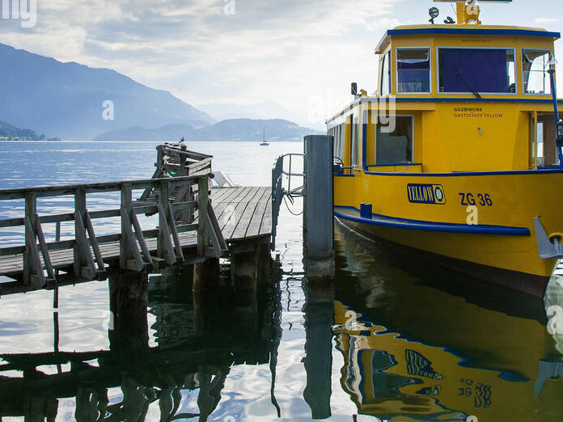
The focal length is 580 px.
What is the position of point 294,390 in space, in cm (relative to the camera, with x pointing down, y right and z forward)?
(232, 19, 794)

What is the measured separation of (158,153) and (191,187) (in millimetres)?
6280

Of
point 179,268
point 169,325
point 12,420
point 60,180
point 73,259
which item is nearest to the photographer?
point 12,420

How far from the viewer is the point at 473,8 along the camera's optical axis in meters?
14.7

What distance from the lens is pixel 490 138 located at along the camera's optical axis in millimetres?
12264

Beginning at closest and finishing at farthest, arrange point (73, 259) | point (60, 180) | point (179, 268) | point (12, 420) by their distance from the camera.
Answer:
point (12, 420) < point (73, 259) < point (179, 268) < point (60, 180)

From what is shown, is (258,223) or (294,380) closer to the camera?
(294,380)

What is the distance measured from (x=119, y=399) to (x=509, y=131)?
9234mm

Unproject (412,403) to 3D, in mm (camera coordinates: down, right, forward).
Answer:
(2308, 1599, 7146)

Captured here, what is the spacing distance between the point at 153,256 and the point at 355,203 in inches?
246

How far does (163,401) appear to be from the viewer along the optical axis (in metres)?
7.65

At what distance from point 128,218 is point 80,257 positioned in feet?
2.95

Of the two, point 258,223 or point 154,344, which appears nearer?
point 154,344

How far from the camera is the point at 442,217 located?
1132 cm

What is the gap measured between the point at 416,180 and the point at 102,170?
5710 cm

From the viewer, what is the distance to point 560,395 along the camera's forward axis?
23.5ft

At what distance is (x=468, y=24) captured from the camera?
13.1 metres

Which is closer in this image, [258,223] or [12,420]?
[12,420]

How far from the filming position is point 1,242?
19.0 meters

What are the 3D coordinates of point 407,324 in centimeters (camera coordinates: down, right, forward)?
(201, 225, 1041)

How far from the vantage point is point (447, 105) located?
12.3 metres

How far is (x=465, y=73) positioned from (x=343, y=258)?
711 centimetres

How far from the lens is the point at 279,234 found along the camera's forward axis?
24.2 m
